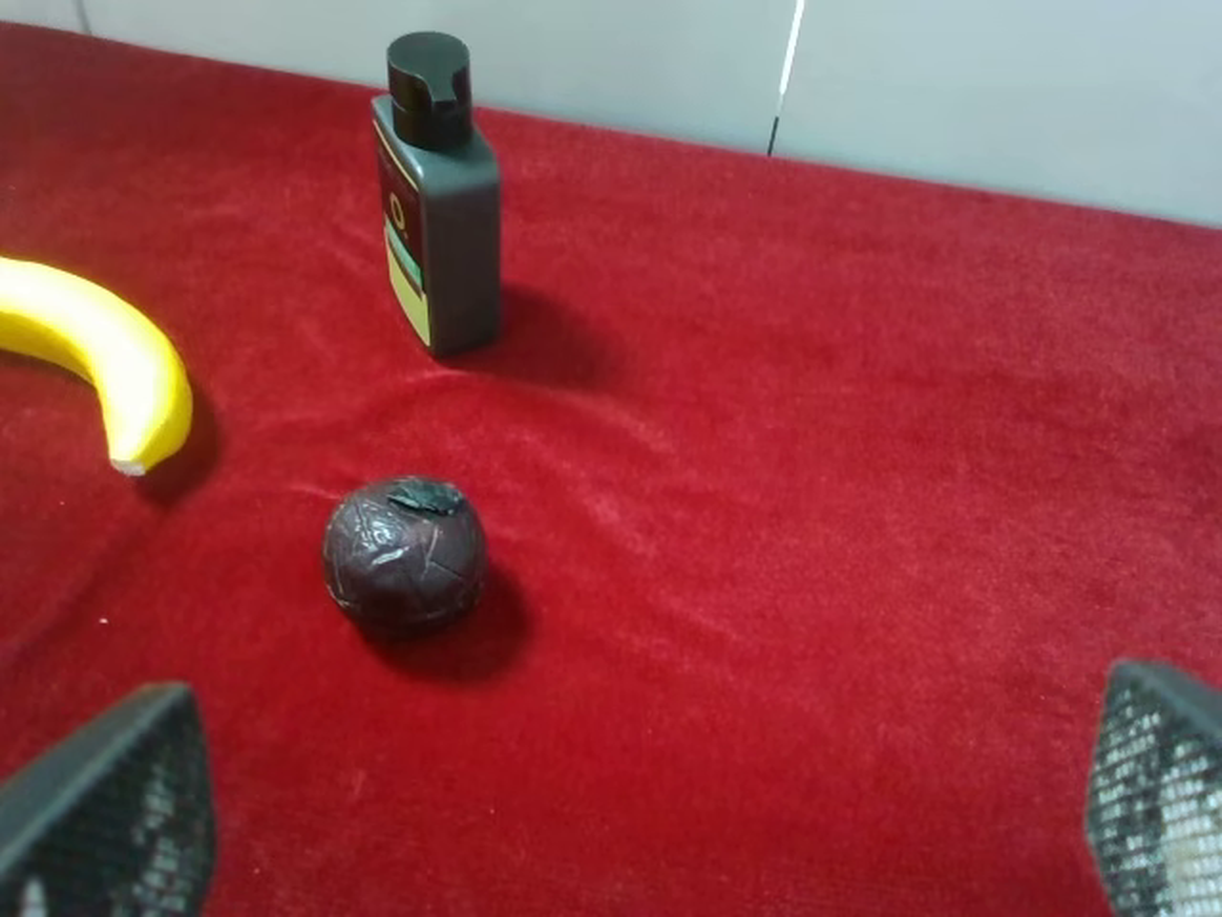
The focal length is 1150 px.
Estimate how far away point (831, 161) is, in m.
0.660
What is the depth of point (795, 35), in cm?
61.2
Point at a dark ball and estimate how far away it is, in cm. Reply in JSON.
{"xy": [401, 556], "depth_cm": 39.1}
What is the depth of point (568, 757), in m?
0.399
